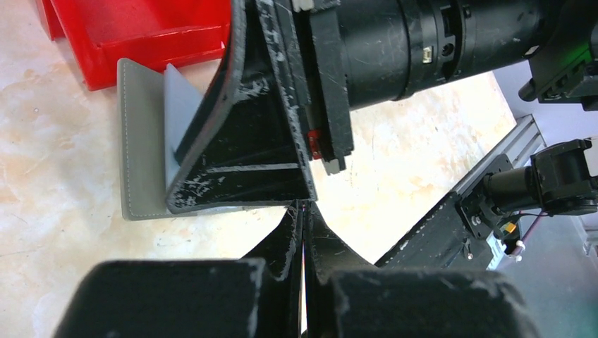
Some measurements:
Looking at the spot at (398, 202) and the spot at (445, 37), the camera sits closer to the spot at (445, 37).
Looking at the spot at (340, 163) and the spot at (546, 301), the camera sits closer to the spot at (340, 163).
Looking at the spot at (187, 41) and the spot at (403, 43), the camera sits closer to the spot at (403, 43).
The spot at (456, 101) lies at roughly 505 mm from the camera.
